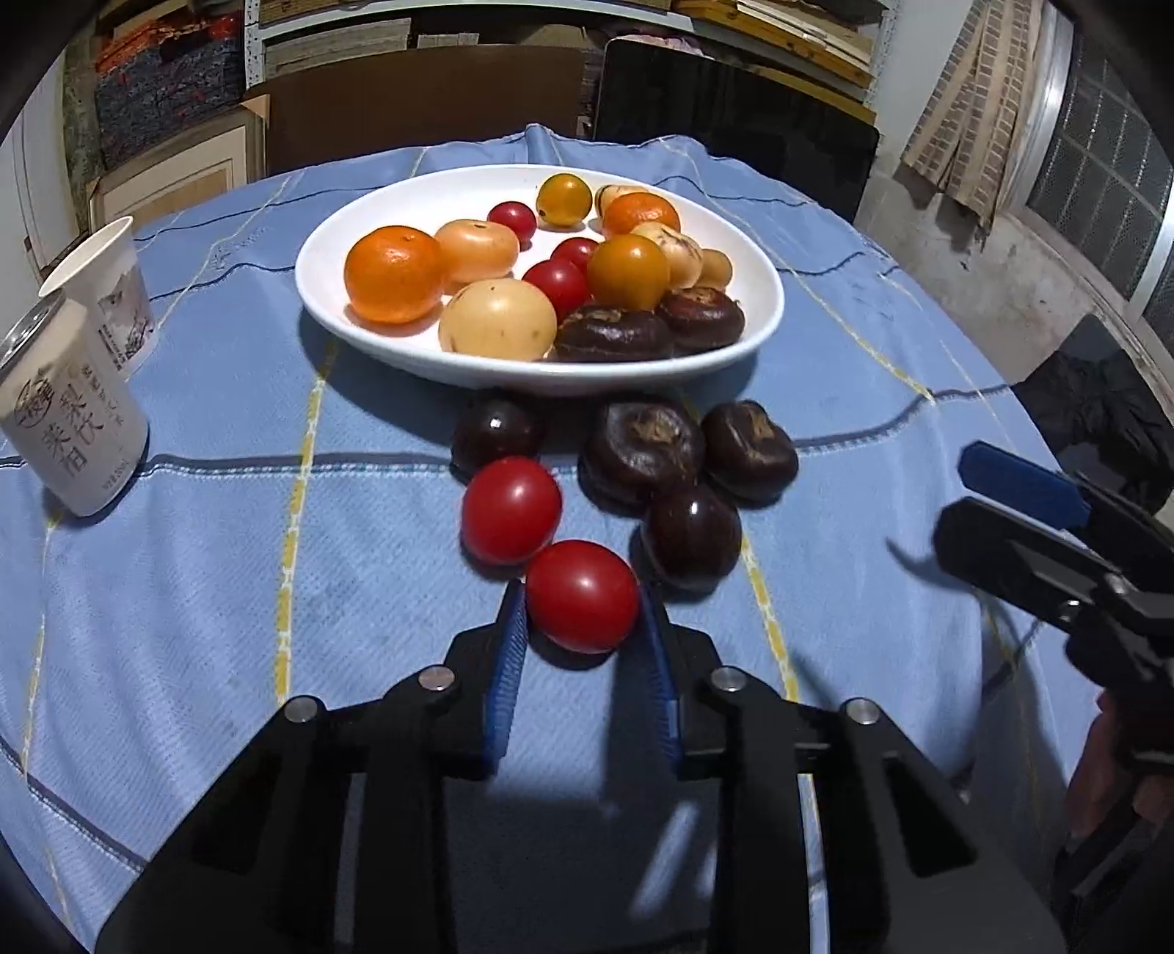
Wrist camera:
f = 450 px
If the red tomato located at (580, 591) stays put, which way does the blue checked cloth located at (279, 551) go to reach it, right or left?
right
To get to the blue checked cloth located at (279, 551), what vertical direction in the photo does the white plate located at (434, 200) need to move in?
down
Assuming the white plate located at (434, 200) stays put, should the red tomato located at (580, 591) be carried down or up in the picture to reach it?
up
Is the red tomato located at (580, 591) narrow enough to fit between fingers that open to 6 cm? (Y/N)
Y
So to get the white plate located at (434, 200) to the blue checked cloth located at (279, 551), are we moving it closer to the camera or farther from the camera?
closer
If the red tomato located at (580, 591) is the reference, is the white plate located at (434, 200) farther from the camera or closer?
farther
